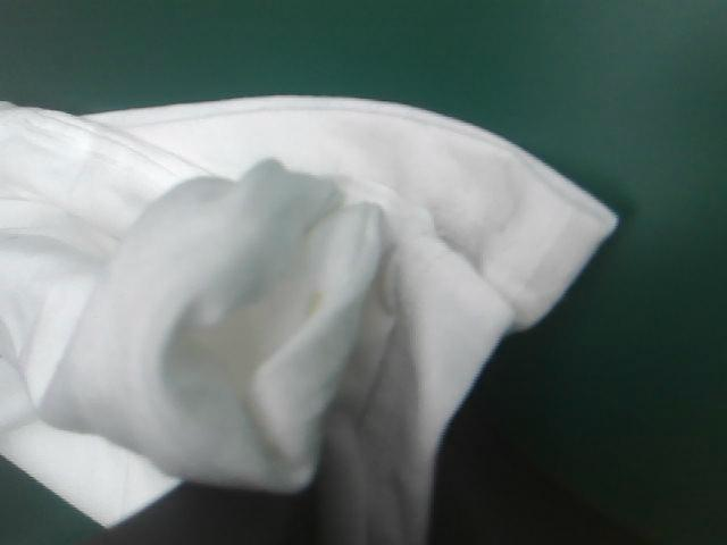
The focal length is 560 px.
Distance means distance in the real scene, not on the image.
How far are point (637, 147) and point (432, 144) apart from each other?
0.106 ft

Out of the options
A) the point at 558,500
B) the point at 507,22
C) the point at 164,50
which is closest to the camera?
the point at 558,500

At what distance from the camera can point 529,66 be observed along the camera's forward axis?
9.3 centimetres

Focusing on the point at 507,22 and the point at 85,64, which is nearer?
the point at 507,22

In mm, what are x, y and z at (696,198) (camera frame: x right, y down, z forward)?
(49, -7, 83)

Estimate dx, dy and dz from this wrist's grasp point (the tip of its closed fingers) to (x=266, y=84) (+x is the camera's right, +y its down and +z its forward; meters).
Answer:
(-0.023, -0.069, 0.005)

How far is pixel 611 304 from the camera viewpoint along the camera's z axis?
93 millimetres

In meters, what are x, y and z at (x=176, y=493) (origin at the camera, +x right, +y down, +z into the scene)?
(-0.023, 0.031, 0.071)

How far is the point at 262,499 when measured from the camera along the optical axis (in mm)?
70

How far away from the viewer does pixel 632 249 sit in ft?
0.294

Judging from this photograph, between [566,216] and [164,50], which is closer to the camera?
[566,216]

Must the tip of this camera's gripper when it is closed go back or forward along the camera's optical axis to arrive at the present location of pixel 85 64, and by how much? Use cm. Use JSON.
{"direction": "forward", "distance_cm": 4.4}

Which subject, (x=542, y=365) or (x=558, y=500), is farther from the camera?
(x=542, y=365)

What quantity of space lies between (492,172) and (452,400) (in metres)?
0.039

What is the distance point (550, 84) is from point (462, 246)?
3.0 centimetres

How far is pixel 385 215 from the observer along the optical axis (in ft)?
0.329

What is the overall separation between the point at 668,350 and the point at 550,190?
0.104 feet

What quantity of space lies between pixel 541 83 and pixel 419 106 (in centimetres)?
2.2

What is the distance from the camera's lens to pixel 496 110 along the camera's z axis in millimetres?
97

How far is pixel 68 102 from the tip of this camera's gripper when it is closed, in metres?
0.130

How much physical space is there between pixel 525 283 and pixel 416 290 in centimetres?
1.8

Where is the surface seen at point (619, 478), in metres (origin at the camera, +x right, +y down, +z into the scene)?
(0.045, 0.041, 0.100)

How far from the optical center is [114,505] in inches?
5.47

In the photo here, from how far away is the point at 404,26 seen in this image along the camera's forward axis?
0.343 feet

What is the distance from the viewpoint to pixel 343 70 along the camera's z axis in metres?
0.114

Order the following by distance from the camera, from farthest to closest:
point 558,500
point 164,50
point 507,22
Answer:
point 164,50 → point 507,22 → point 558,500

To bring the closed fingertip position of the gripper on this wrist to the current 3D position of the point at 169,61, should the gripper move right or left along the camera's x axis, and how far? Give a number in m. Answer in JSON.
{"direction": "left", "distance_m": 0.051}
